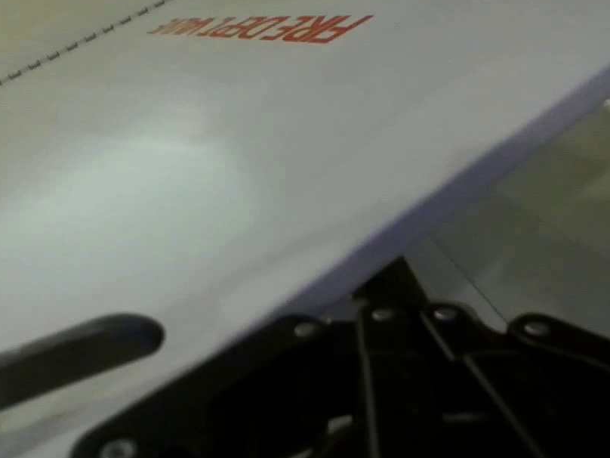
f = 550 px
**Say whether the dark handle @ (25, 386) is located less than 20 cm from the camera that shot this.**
Yes.

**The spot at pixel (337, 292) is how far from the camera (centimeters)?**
14.3 cm.

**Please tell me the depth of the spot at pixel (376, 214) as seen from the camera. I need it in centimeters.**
15.2 cm.

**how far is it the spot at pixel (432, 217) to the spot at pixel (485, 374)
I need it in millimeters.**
60 mm.

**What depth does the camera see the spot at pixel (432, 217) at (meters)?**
0.152 m.

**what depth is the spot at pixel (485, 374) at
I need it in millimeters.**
100 mm.

